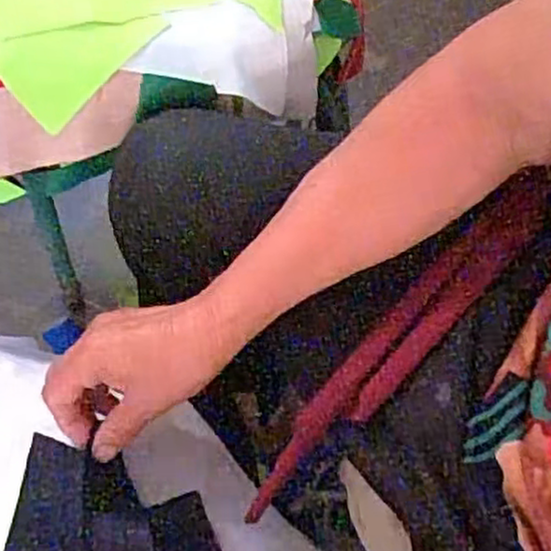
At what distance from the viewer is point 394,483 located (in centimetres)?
43.4

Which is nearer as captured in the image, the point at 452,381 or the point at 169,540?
the point at 452,381

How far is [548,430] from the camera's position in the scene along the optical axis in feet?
1.170

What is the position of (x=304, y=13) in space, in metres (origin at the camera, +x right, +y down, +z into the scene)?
(0.022, -0.201, 0.551)

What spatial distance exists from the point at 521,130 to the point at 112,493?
1.076ft

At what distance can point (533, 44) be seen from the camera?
378mm

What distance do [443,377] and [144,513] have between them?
20.8 cm

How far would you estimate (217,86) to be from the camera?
20.99 inches

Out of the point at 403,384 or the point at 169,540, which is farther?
the point at 169,540

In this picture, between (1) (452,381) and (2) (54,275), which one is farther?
(2) (54,275)

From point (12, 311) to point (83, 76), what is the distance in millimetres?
531

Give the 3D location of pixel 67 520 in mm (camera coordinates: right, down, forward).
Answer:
(-127, 148, 456)

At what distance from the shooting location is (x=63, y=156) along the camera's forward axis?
53.9cm

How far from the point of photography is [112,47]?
1.672 ft

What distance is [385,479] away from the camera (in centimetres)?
43.6

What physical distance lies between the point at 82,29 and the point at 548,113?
1.049ft

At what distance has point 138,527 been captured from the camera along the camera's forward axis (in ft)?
1.557

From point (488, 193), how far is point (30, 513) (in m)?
0.331

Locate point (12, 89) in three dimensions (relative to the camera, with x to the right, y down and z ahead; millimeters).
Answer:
(-194, -137, 521)

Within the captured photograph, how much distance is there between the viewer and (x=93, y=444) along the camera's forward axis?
0.463m

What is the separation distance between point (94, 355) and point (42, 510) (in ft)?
0.331

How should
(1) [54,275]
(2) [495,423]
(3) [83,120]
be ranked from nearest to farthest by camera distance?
(2) [495,423] < (3) [83,120] < (1) [54,275]

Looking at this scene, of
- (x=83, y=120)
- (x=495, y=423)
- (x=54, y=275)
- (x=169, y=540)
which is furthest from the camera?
(x=54, y=275)
